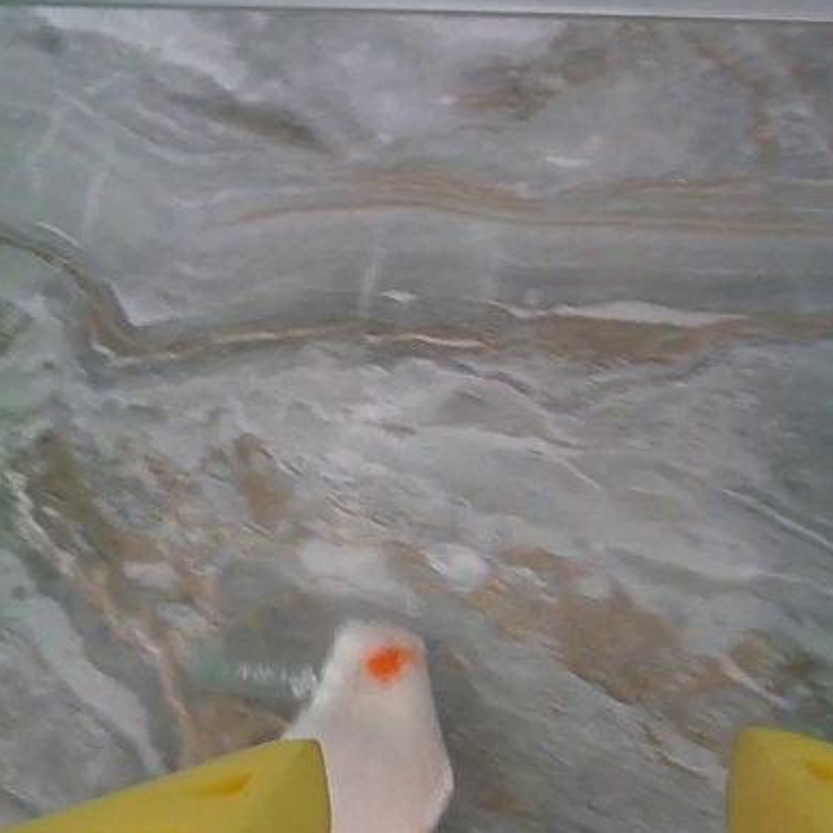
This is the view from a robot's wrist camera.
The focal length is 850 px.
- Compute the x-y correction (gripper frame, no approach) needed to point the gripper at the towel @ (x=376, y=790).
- Left 3.2 centimeters, then down 7.2 centimeters
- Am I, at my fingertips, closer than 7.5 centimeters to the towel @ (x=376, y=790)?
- No
